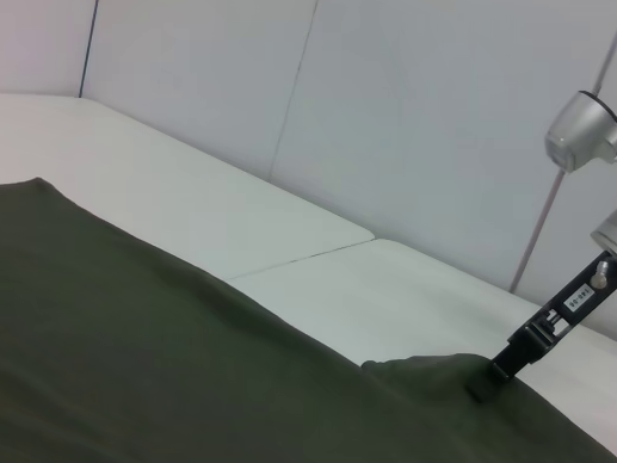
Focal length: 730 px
**Question:** Give me the depth of pixel [203, 227].
**Answer:** Approximately 79 centimeters

**Question:** For this photo, is pixel [150, 38] or pixel [130, 181] closer to the camera?
**Answer:** Pixel [130, 181]

**Question:** Which is closer to the camera if you compare pixel [250, 235] and pixel [196, 115]?
**Answer:** Pixel [250, 235]

